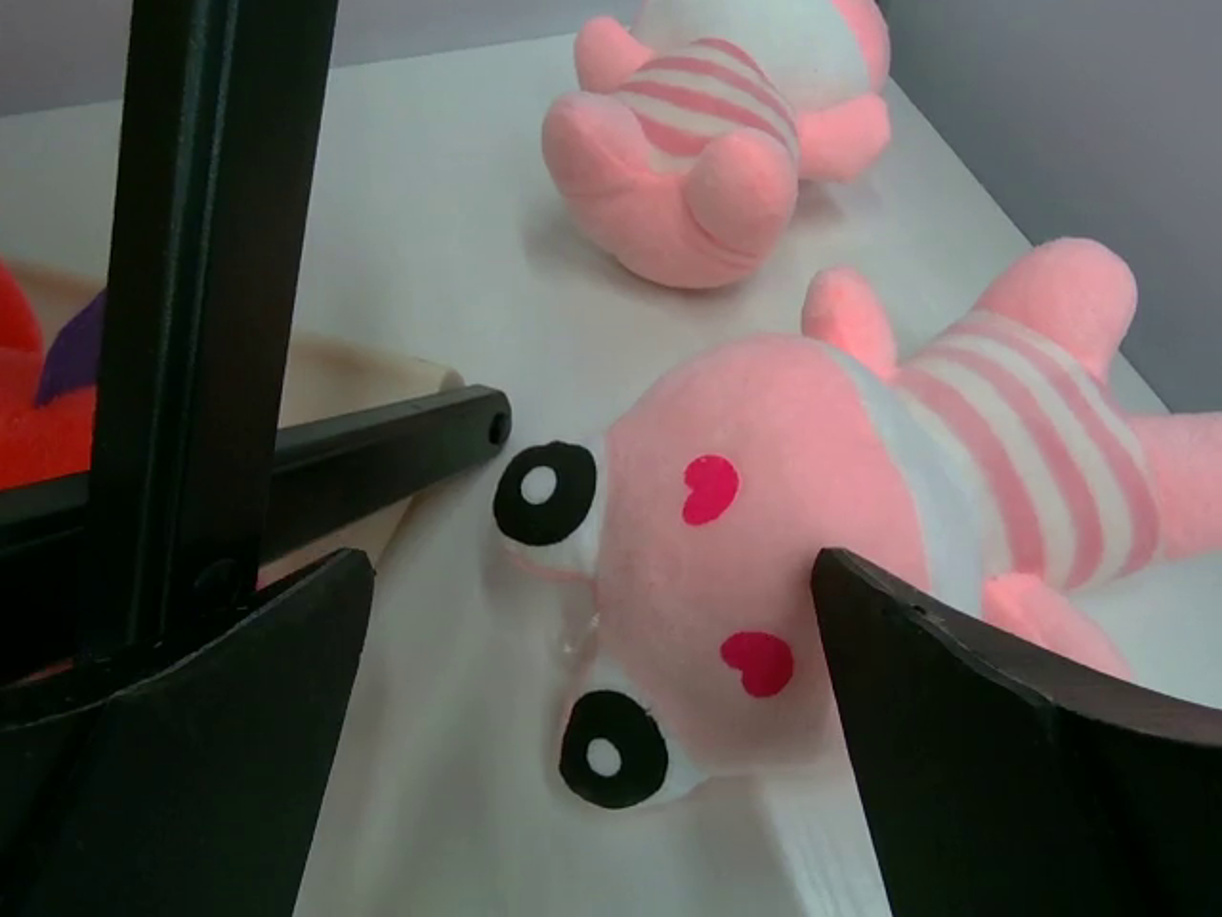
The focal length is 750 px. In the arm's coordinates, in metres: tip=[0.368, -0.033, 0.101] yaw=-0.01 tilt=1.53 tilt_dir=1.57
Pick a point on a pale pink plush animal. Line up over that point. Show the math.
Pale pink plush animal: pixel (718, 104)
Going straight down, the gripper lands at: (600, 642)
Offset right in the picture: about 0.043 m
Offset up in the picture: about 0.196 m
Picture right, in the arm's axes = (cos(yaw), sin(yaw)) = (cos(-0.01), sin(-0.01)) = (1.000, -0.010)
Picture up, in the arm's axes = (-sin(yaw), cos(yaw)) = (0.010, 1.000)
Move = offset right * picture right + offset up * picture up = 0.043 * (1.000, -0.010) + 0.196 * (0.010, 1.000) = (0.045, 0.196) m
New position = tip + move = (0.368, -0.033) + (0.045, 0.196) = (0.413, 0.163) m
Distance to move = sqrt(0.045^2 + 0.196^2) = 0.201 m
Lined up already (within 0.02 m)? 0.201 >= 0.02, so no
